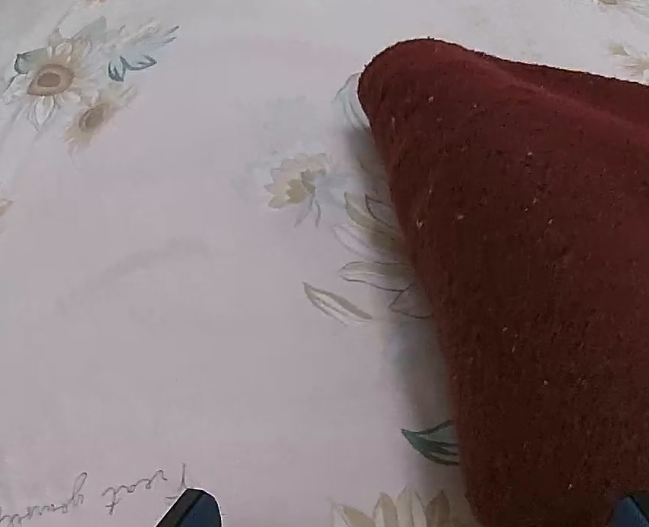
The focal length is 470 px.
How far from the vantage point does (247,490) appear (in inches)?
7.10

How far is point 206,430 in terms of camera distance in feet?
0.64

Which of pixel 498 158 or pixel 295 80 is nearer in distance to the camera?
pixel 498 158

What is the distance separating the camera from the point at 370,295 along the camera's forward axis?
0.22m

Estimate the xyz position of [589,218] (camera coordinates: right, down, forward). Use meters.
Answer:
(0.096, -0.020, 0.154)

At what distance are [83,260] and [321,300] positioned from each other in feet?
0.47

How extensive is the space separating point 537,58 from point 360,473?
0.33 m

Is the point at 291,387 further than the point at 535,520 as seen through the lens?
Yes

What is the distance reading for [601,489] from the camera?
118 millimetres

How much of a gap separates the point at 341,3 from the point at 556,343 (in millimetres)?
357

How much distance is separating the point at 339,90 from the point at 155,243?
0.15 meters

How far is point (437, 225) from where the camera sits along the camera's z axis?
0.18 meters

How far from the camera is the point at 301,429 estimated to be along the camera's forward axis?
7.60 inches

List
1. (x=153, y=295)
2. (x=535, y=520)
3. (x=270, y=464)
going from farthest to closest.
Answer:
(x=153, y=295)
(x=270, y=464)
(x=535, y=520)

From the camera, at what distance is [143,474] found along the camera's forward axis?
0.19 meters

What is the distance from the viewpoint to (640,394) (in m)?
0.12

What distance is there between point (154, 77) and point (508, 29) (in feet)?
0.94

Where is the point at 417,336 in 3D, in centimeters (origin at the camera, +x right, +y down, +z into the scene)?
(4.3, 3.3, 21.2)

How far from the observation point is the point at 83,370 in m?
0.22

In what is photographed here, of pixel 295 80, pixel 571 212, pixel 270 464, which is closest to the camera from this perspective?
pixel 571 212

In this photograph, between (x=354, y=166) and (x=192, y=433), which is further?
(x=354, y=166)

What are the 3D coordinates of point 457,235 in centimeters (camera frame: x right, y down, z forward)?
(4.9, -1.2, 17.2)

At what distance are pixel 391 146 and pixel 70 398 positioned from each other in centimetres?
20.1
